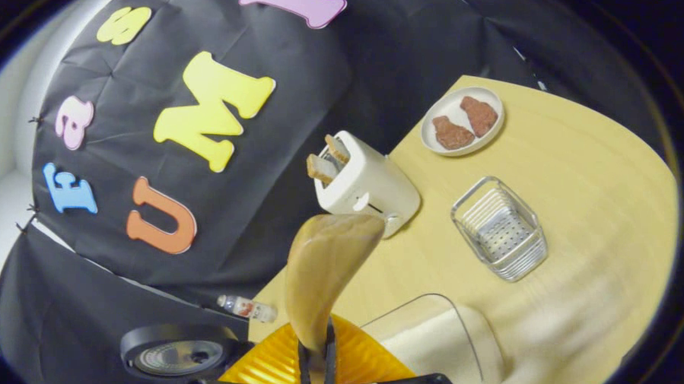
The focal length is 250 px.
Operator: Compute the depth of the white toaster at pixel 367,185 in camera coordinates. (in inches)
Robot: About 15 inches.
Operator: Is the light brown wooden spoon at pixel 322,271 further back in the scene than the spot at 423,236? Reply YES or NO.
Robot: NO.
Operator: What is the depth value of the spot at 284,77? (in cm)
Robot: Roughly 61 centimeters.
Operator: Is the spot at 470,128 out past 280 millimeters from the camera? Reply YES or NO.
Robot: YES.
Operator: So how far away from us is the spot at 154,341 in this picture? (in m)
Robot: Looks like 0.20 meters.
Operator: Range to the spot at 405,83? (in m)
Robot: The depth is 0.65 meters.
